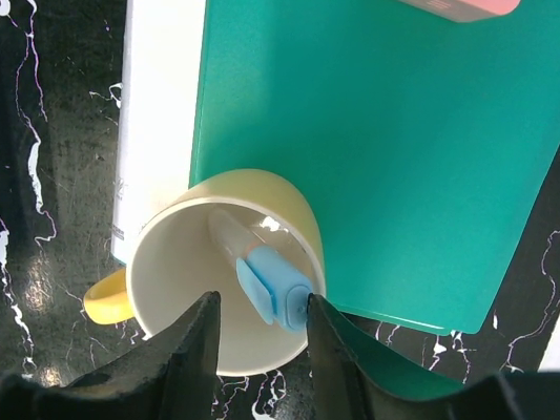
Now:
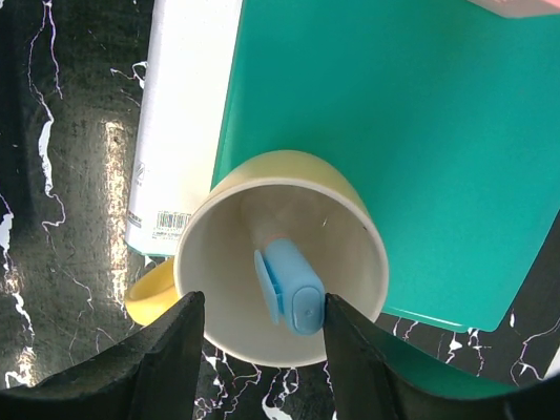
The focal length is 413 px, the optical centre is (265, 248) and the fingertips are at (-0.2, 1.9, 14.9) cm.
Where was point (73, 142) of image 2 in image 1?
[58, 161]
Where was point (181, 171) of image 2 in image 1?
[157, 185]
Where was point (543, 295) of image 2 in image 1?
[524, 295]
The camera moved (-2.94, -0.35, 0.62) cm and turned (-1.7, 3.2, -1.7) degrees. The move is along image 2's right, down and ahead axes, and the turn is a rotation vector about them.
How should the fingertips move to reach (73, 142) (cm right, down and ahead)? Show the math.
In image 1: (58, 161)
Lens distortion: small
Corrected for the turn = (58, 161) rotated by (1.7, -3.2, 1.7) degrees = (30, 139)
Parallax in x = 30 - 73 = -43 px
Pixels from centre = 30 - 265 = -235 px
Depth = (focal length · move right - pixels from centre · move ahead) / parallax = (413 · (-2.94) - (-235) · 0.62) / (-43) = (-1214.22 - (-145.7)) / (-43) = -1068.52 / (-43) = 24.8 cm
Right of the camera = (x - centre x) · depth / focal length = (73 - 265) · 24.8 / 413 = -11.5 cm
Down from the camera = (y - centre y) · depth / focal length = (142 - 248) · 24.8 / 413 = -6.4 cm
From the fingertips = (right, down, depth) - fingertips = (-11.5, -6.4, 24.8) - (-0.2, 1.9, 14.9) = (-11.3, -8.3, 9.9) cm
If I closed now, would that point be between the fingertips? no
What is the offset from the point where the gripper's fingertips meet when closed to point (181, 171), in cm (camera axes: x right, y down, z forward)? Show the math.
In image 1: (157, 185)
Lens distortion: small
Corrected for the turn = (157, 185) rotated by (1.7, -3.2, 1.7) degrees = (133, 168)
Parallax in x = 133 - 181 = -48 px
Pixels from centre = 133 - 265 = -132 px
Depth = (focal length · move right - pixels from centre · move ahead) / parallax = (413 · (-2.94) - (-132) · 0.62) / (-48) = (-1214.22 - (-81.84)) / (-48) = -1132.38 / (-48) = 23.6 cm
Right of the camera = (x - centre x) · depth / focal length = (181 - 265) · 23.6 / 413 = -4.8 cm
Down from the camera = (y - centre y) · depth / focal length = (171 - 248) · 23.6 / 413 = -4.4 cm
From the fingertips = (right, down, depth) - fingertips = (-4.8, -4.4, 23.6) - (-0.2, 1.9, 14.9) = (-4.6, -6.3, 8.7) cm
If I closed now, would that point be between the fingertips? no
